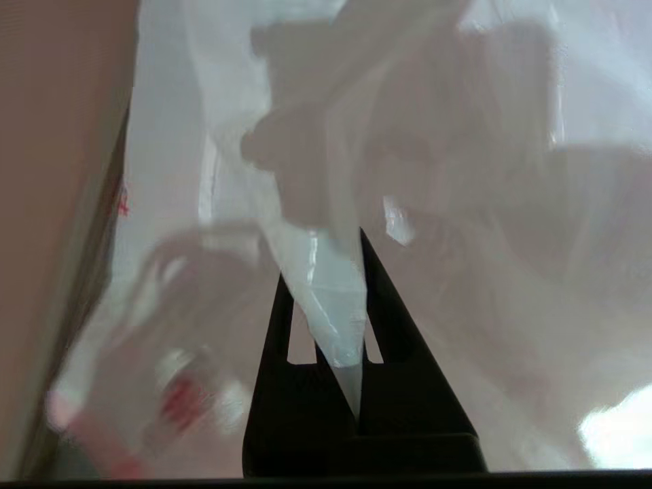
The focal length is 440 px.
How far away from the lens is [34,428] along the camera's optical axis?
30.8 cm

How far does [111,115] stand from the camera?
0.244 metres

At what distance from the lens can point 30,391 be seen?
28.7 centimetres

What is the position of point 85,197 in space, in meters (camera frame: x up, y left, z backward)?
(0.028, 0.143, -0.255)

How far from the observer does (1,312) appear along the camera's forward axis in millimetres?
241

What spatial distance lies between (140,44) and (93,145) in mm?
61

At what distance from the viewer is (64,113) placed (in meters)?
0.221

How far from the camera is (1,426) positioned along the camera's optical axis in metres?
0.280

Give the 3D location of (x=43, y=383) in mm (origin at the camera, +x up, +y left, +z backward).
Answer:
(-96, 196, -294)

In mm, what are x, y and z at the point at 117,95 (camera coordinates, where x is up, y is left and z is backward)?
(82, 115, -239)

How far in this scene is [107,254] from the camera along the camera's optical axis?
0.916 ft

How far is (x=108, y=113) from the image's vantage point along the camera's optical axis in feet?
0.794

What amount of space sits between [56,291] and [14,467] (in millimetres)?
153

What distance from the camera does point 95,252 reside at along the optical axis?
278 mm
